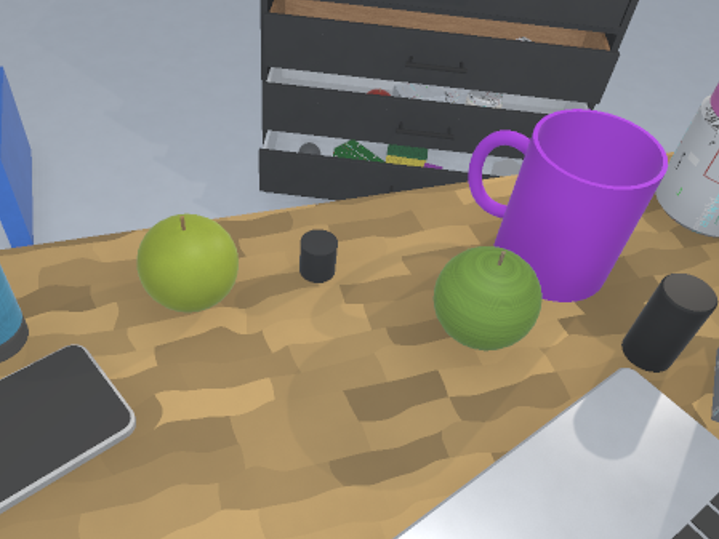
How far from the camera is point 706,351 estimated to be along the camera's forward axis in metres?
0.461

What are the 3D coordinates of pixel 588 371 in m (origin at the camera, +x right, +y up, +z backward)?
(0.150, -0.067, -0.439)

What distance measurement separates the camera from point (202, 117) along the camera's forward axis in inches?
80.80

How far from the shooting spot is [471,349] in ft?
1.450

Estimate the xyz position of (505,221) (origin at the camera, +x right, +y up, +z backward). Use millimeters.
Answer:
(104, 34, -483)

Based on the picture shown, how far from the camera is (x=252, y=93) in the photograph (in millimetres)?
2168

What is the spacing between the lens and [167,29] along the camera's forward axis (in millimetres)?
2401

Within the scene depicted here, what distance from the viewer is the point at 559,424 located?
394 mm

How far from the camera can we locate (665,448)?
389 millimetres

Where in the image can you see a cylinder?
(668, 322)

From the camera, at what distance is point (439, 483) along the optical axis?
0.372 m

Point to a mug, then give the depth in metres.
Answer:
(566, 207), 0.424 metres

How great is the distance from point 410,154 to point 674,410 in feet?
4.402

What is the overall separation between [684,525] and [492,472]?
0.104m
